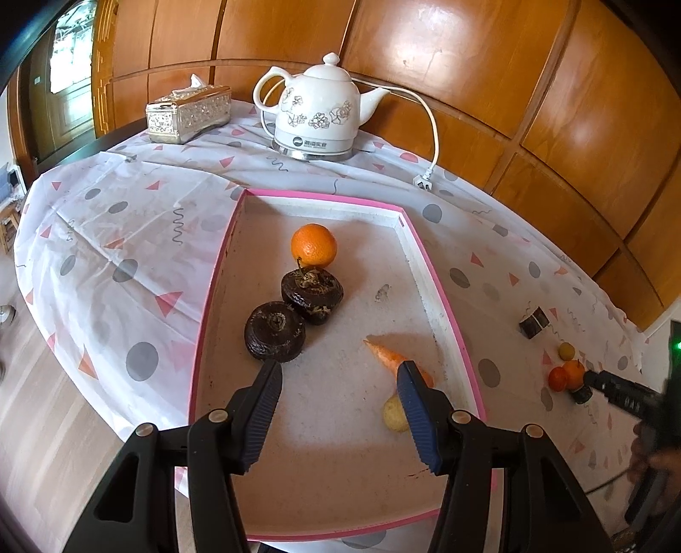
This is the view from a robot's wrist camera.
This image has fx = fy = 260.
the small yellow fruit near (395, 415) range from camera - 15 centimeters.
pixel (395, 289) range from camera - 25 centimeters.
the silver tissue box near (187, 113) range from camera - 35 centimeters.
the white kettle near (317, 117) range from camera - 34 centimeters.
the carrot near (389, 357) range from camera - 19 centimeters.
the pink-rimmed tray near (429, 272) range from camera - 24 centimeters.
